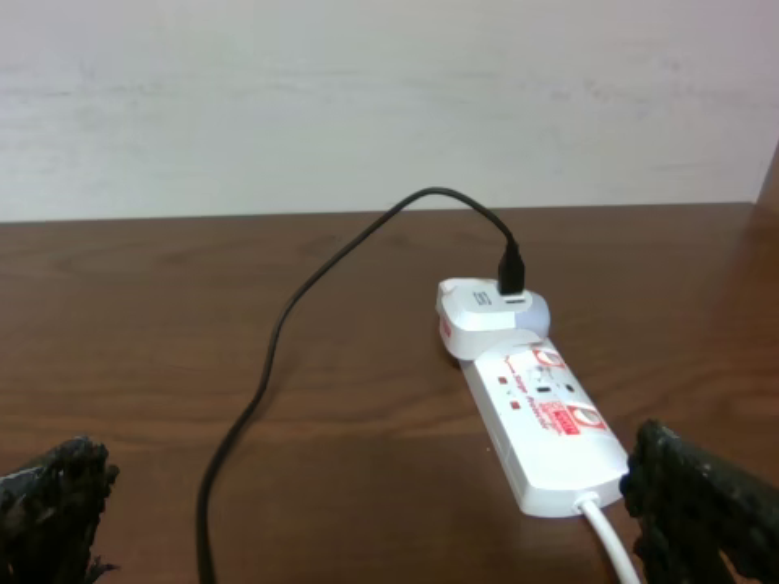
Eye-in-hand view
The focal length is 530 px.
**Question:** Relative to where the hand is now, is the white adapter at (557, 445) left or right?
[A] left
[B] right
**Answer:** [B]

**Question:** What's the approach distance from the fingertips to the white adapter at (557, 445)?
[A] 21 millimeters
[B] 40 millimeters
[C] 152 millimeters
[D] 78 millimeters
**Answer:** [C]

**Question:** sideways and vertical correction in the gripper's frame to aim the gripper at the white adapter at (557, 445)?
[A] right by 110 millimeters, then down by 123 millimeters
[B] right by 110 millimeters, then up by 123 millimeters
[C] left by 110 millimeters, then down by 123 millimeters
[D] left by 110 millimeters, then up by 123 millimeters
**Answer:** [A]

